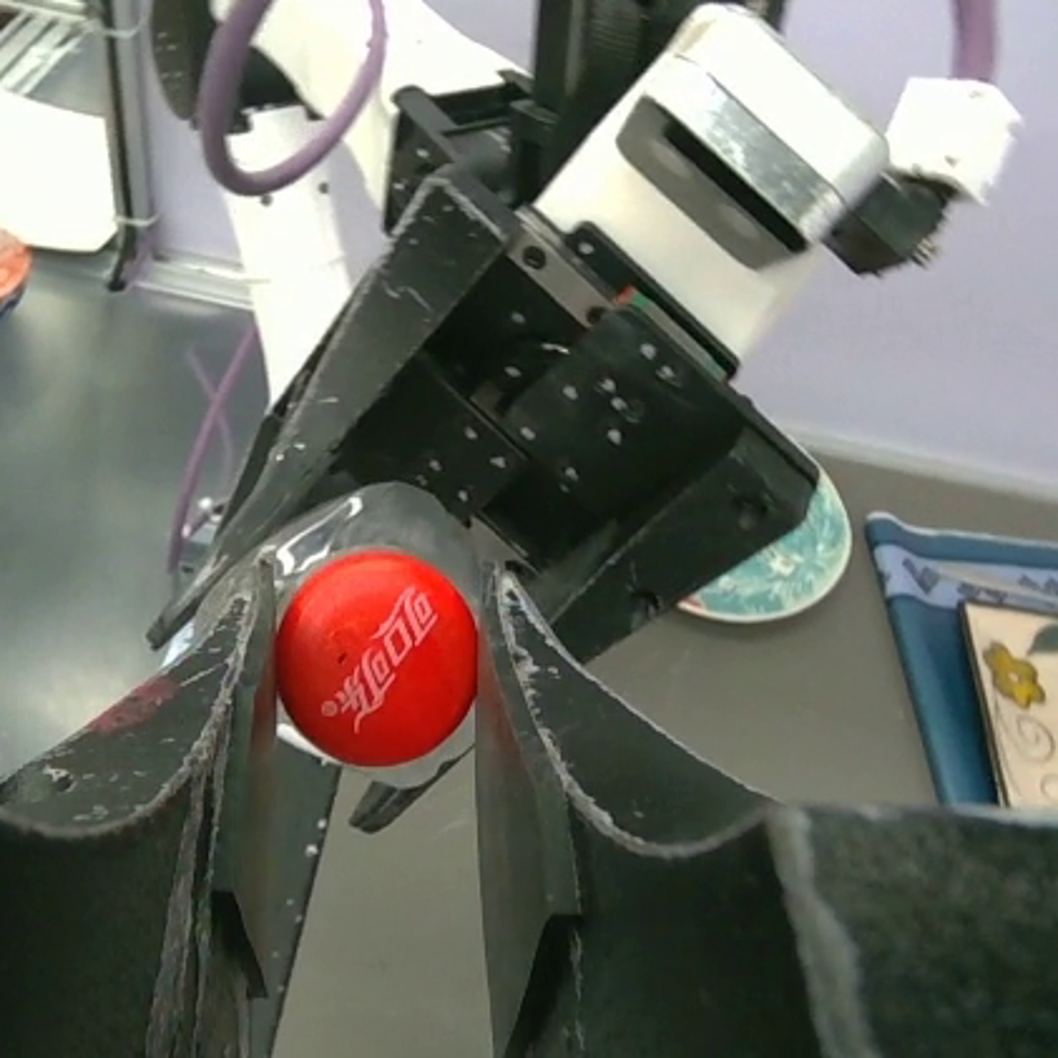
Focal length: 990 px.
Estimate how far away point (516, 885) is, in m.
0.081
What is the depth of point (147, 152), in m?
0.833
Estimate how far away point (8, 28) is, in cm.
114.9
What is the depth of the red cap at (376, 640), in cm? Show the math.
Actual span ≈ 3.0 cm
Opposite edges: (376, 551), (376, 765)
Span in the image = 765 - 551 = 214 px
Depth = focal length × actual span / span in the image = 990 × 3.0 / 214 = 13.9 cm
